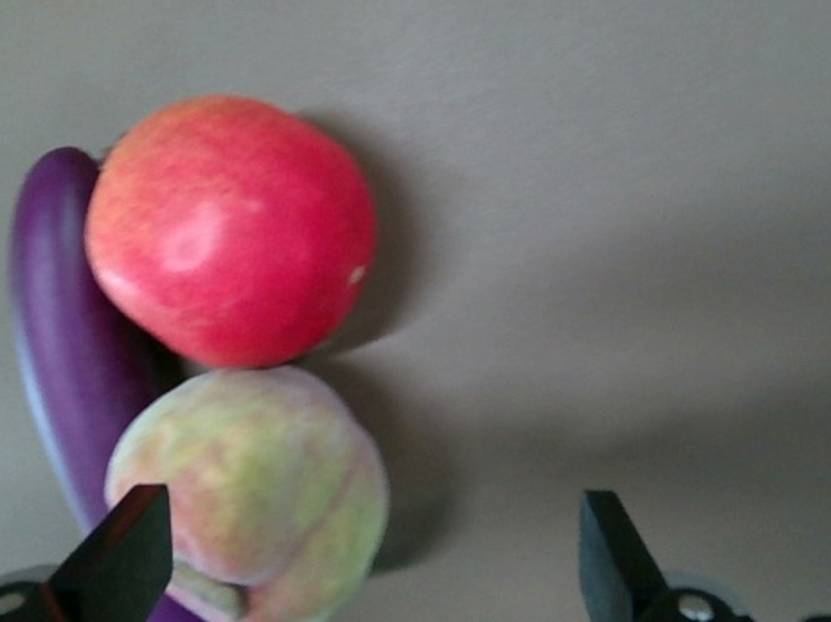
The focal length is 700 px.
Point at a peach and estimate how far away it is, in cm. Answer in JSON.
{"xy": [272, 473], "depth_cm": 18.3}
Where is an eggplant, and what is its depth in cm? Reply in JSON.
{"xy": [89, 364], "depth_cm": 22.1}
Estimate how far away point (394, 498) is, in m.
0.240
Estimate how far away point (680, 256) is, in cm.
21.1
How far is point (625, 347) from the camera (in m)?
0.217
